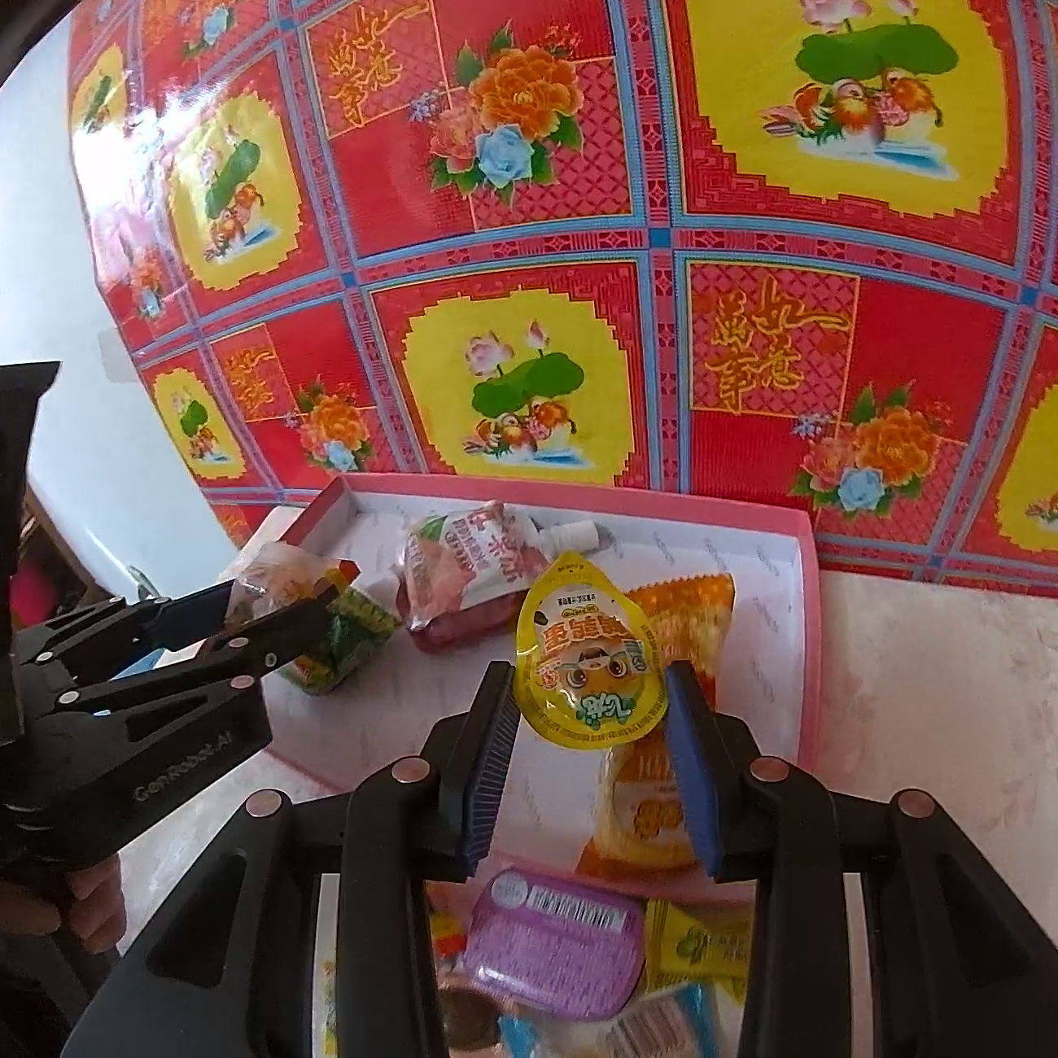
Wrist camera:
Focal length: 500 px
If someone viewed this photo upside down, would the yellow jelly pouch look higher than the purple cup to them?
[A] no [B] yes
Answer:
A
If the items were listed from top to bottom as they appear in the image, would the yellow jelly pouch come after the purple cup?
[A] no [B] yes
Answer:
A
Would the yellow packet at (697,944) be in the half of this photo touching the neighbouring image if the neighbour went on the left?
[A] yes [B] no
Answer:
B
